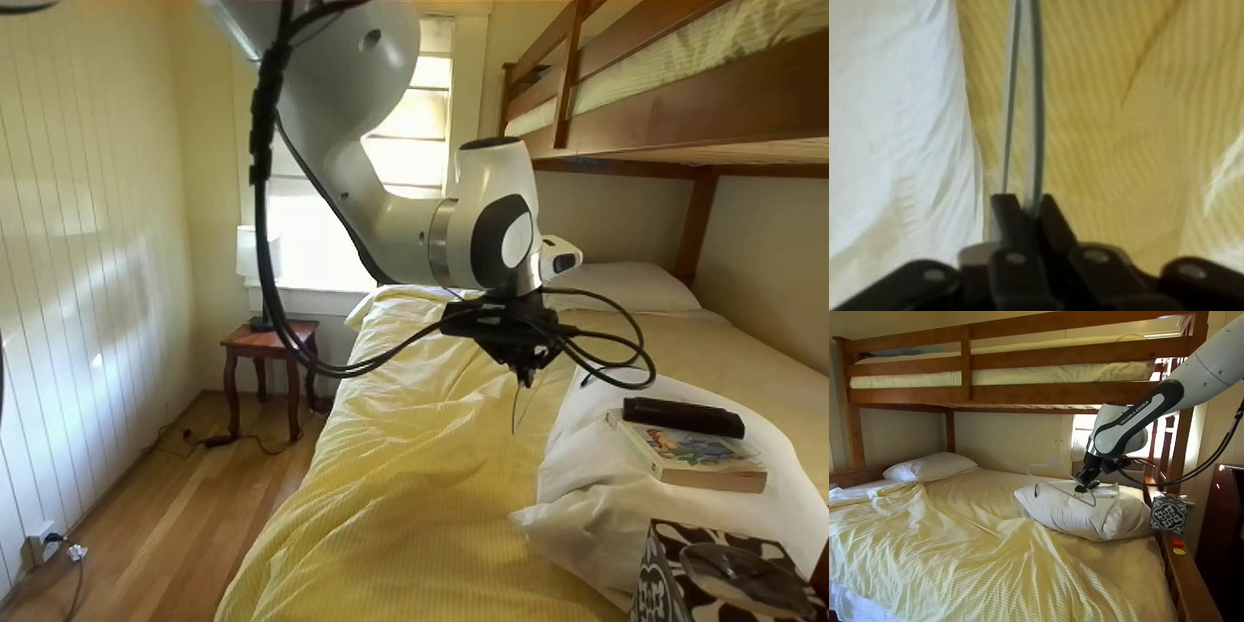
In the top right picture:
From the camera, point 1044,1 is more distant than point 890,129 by 84 mm.
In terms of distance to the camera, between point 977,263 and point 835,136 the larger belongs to point 835,136.
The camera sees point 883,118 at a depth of 296 mm.
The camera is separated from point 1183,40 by 360 mm.
